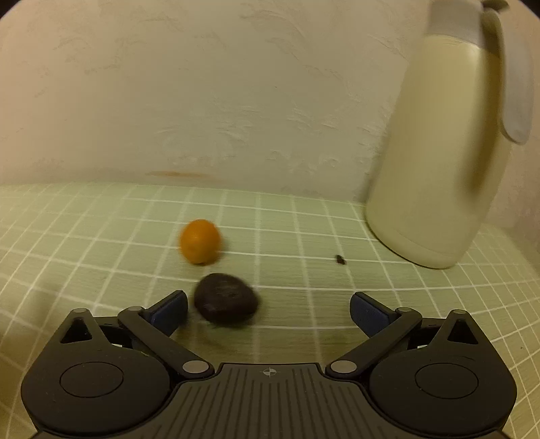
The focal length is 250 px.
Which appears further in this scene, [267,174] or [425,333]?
[267,174]

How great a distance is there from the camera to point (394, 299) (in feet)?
0.604

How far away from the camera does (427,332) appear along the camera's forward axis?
0.076 m

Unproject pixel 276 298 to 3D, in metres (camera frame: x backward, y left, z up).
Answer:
(-0.176, -0.004, -0.046)

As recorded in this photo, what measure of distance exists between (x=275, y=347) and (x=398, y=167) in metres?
0.186

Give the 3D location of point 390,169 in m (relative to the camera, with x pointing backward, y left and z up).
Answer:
(-0.219, -0.116, 0.062)

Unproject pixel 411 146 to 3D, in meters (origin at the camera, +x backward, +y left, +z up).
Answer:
(-0.187, -0.124, 0.076)

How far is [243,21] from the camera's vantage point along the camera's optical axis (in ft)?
0.657

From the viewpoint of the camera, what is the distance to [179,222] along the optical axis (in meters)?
0.231

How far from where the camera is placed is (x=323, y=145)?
0.960ft

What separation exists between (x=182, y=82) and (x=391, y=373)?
12.16 inches

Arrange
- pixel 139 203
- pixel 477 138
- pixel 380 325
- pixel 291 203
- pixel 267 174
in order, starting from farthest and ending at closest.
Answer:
pixel 267 174
pixel 291 203
pixel 139 203
pixel 477 138
pixel 380 325

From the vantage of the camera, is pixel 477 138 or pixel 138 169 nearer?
pixel 477 138

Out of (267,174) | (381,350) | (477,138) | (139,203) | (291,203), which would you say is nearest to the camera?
(381,350)

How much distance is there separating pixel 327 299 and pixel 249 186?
0.193 metres

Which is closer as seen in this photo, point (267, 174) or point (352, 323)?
point (352, 323)

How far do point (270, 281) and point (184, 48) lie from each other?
263 mm

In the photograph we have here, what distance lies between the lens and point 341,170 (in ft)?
1.023

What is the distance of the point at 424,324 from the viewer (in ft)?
0.258

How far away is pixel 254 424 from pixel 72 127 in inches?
15.40

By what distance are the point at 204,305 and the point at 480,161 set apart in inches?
9.09

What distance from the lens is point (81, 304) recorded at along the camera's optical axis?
14.0 cm

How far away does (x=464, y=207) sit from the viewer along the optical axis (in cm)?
17.1
